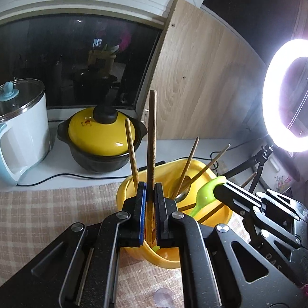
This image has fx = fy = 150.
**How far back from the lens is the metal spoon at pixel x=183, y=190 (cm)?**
Roughly 21.8 cm from the viewpoint.

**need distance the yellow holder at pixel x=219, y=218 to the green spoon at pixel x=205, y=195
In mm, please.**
About 70 mm.

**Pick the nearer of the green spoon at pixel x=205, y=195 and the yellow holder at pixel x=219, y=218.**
The nearer one is the green spoon.

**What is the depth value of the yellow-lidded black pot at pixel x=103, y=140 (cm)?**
Somewhere near 25.1 cm.

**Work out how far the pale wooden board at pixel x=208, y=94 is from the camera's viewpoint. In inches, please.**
The depth is 16.5 in.

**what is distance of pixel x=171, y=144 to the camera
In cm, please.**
Estimated at 47.4 cm.

